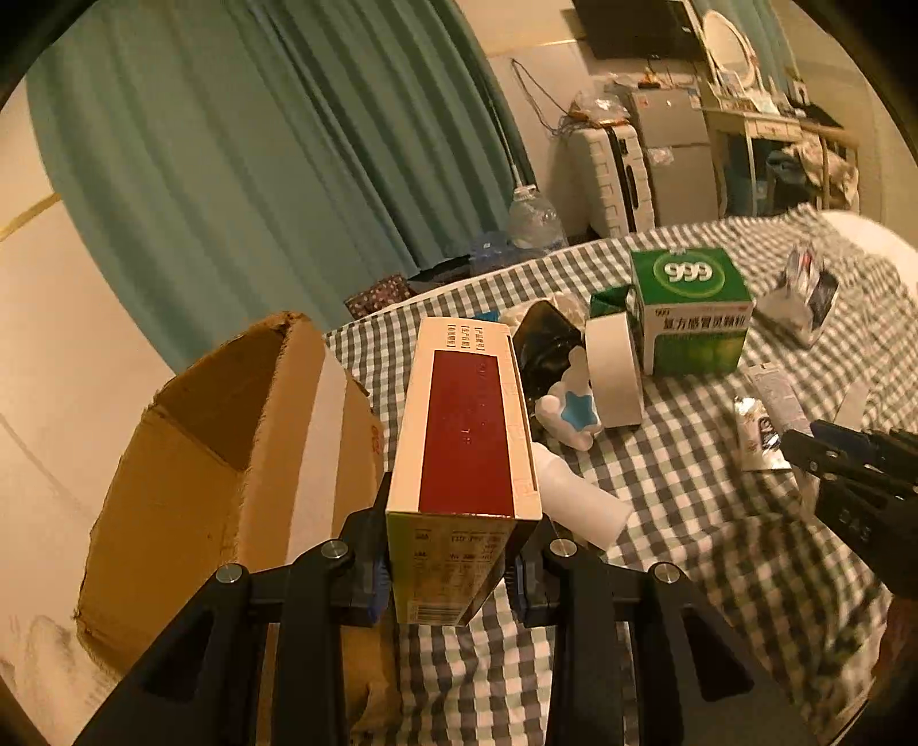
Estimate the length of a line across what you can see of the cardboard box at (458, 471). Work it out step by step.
Actual span ≈ 2.9 cm
Edge pixels: (393, 469), (535, 475)
Apparent span = √((535 - 393)² + (475 - 469)²) = 142 px
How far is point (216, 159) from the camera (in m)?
0.713
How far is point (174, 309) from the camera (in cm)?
61.5
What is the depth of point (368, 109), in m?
1.389
